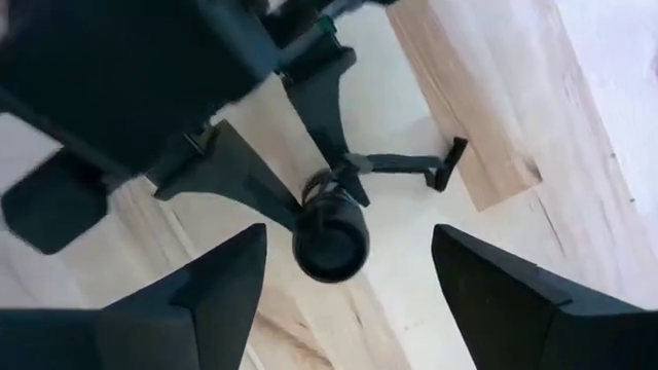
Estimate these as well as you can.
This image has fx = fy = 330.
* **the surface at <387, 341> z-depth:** 23.8 centimetres
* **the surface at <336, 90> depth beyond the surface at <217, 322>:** 6.4 centimetres
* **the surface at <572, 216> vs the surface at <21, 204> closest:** the surface at <21, 204>
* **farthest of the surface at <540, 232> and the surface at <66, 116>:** the surface at <540, 232>
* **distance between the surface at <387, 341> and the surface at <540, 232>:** 12.9 centimetres
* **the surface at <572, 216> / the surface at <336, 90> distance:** 19.0 centimetres
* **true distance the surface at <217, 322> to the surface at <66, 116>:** 5.2 centimetres
